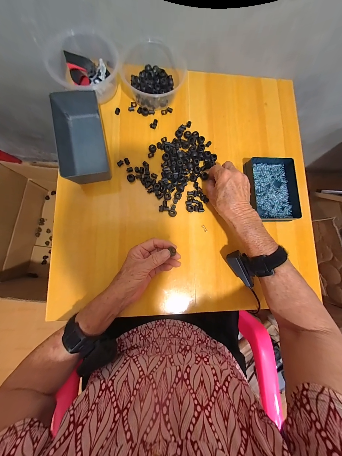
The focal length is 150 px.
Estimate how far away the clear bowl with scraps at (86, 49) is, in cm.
34.1
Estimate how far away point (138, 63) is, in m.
0.346
